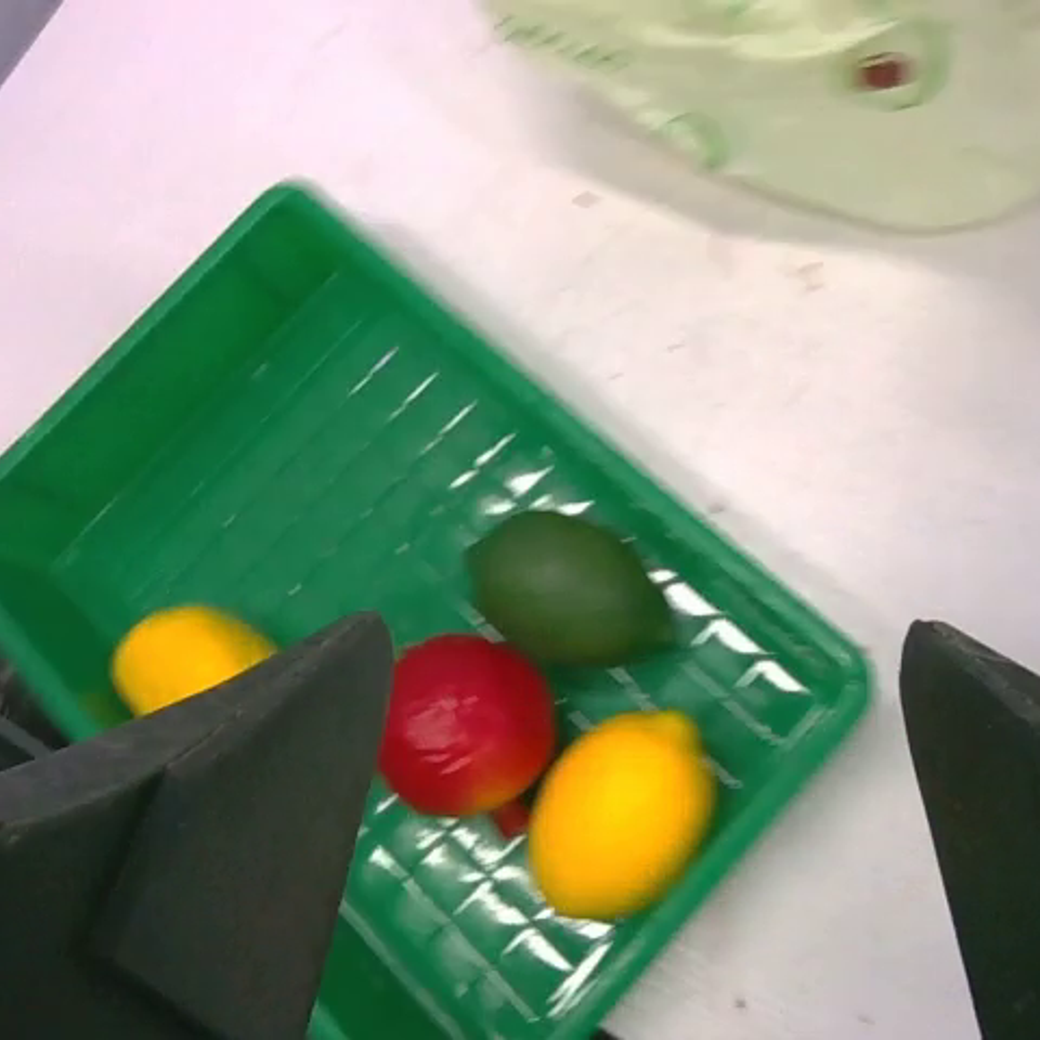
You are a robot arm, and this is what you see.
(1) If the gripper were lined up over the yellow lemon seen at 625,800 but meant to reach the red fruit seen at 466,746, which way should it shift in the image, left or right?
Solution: left
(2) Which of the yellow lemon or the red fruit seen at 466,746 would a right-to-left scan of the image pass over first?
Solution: the yellow lemon
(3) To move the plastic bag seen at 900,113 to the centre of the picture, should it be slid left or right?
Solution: left
